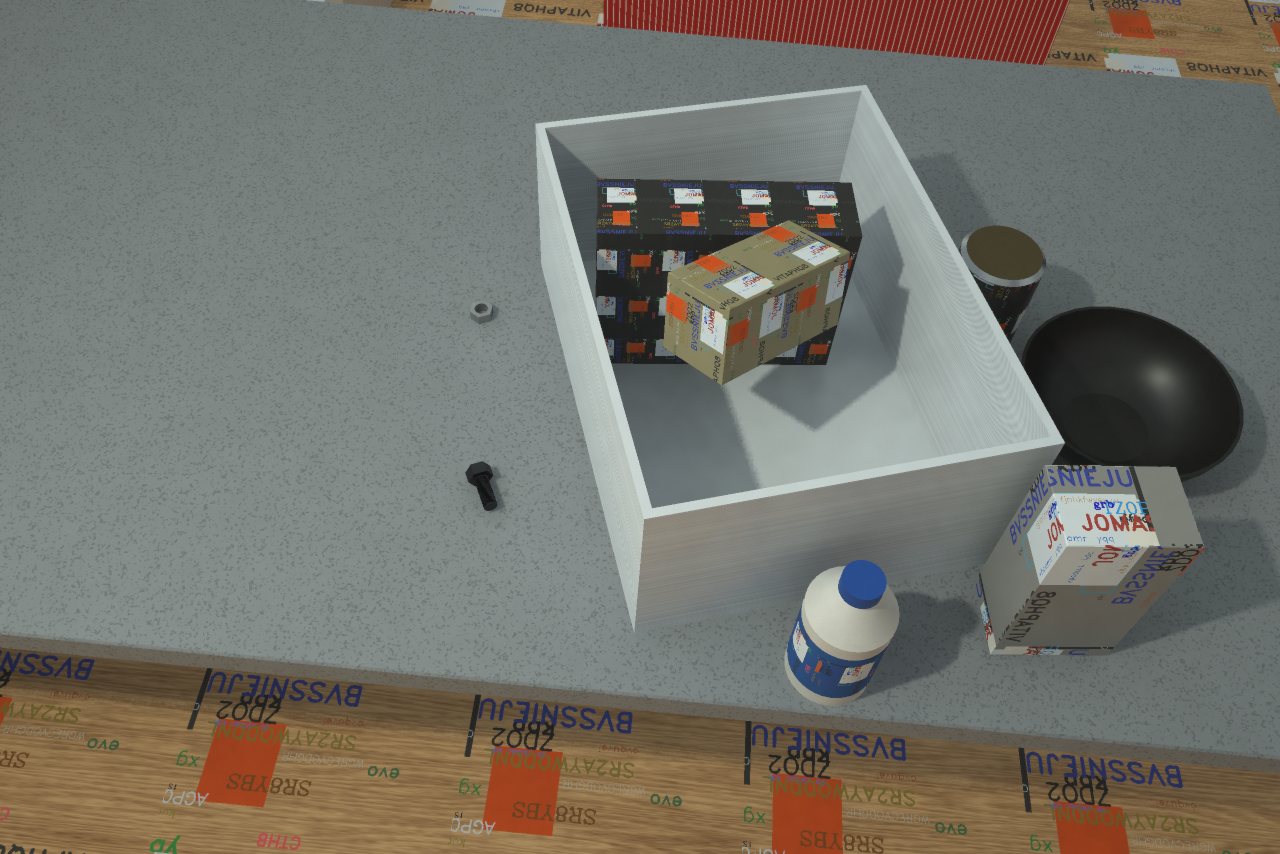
distance camera the box at <754, 300>
[mm] Roughly is fine.
=> about 798 millimetres
What's the camera depth reading for the bowl at <1133, 391>? [mm] Roughly is fine.
=> about 1009 millimetres
How much distance separates the camera from the bolt at <482, 483>? [mm] Roughly is fine.
=> about 913 millimetres
So how far is the bowl at <1133, 391> from point <608, 463>? [mm] Roughly is fine.
=> about 506 millimetres
Let me know the depth of point <97, 321>. [mm] Roughly is fine.
=> about 1015 millimetres
Please verify whether the lens is less than 1900 millimetres from point <1212, 394>. (Y/N)
=> Y
In terms of distance from the camera, does point <868, 598> exceed point <741, 175>? (Y/N)
=> N
